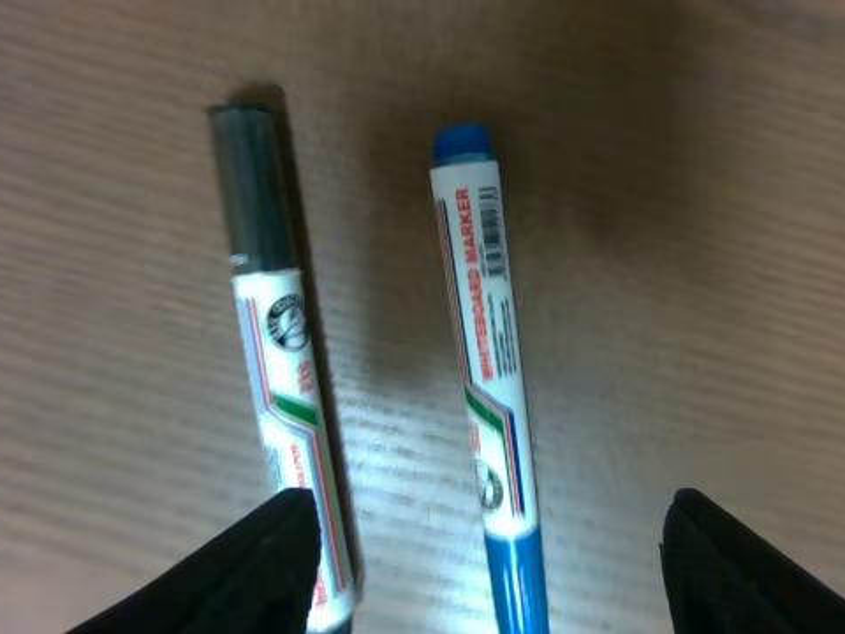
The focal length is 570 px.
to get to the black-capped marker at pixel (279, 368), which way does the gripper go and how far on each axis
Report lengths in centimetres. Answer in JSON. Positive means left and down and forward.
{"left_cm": 5, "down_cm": 0, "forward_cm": 5}
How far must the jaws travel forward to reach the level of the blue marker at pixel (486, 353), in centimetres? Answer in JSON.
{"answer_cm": 5}
